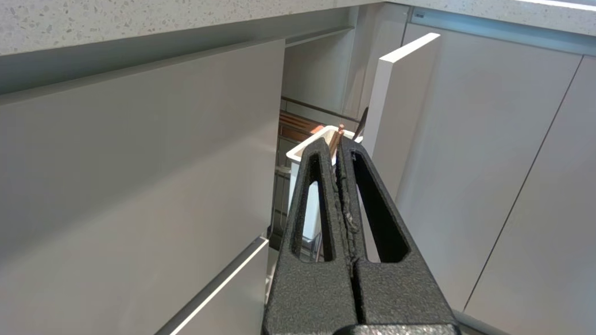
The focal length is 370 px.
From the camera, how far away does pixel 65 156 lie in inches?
11.81

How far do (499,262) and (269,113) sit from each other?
27.30 inches

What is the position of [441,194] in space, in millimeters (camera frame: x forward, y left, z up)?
(880, -341, -65)

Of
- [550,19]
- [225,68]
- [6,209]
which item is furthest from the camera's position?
[550,19]

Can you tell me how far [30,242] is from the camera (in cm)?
29.8

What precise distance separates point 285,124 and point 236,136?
0.899ft

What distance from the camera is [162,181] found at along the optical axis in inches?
15.88

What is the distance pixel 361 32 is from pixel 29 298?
2.247 ft

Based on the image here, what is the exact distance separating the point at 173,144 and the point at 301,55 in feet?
1.64

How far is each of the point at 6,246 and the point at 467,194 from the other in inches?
32.74

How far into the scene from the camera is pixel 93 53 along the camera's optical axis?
302mm

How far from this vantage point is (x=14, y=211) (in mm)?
280

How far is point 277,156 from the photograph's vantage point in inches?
29.69

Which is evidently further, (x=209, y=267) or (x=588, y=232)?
(x=588, y=232)

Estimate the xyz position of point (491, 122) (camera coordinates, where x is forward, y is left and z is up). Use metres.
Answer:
(0.756, -0.396, 0.092)

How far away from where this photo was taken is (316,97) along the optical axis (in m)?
0.85

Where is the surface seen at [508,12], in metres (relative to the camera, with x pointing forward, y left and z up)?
(0.648, -0.372, 0.275)

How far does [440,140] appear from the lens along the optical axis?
2.701 ft

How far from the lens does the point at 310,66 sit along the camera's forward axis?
82.6cm

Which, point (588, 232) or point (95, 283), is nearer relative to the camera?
point (95, 283)

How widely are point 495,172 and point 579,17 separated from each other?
12.81 inches

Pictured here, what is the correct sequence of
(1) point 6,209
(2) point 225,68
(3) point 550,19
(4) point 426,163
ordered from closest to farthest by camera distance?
1. (1) point 6,209
2. (2) point 225,68
3. (3) point 550,19
4. (4) point 426,163

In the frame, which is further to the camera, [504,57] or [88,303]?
[504,57]
